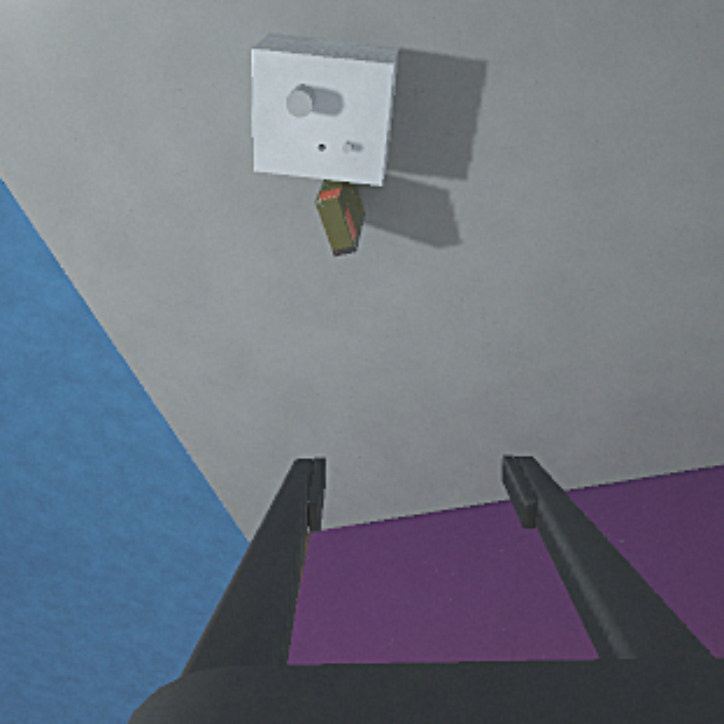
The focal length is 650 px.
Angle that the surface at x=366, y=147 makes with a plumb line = 90 deg
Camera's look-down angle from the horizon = 52 deg
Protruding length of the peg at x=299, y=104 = 0.015 m
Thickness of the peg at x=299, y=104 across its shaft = 0.016 m
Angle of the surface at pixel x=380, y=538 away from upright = 0 deg
